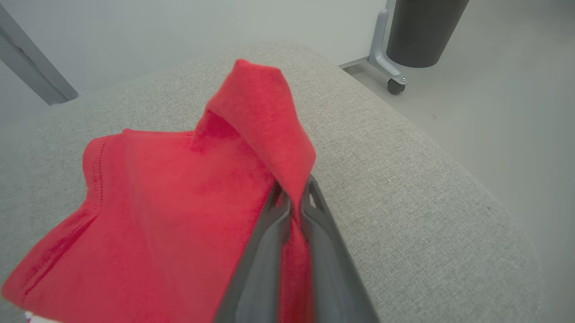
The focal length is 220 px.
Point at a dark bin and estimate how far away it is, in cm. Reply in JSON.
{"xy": [426, 18], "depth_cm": 79.4}
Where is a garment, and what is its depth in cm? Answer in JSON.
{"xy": [132, 264], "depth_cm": 14.1}
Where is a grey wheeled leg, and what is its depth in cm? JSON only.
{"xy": [378, 61], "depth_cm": 87.8}
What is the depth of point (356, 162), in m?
0.210
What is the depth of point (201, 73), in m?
0.320
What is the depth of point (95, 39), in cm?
48.0
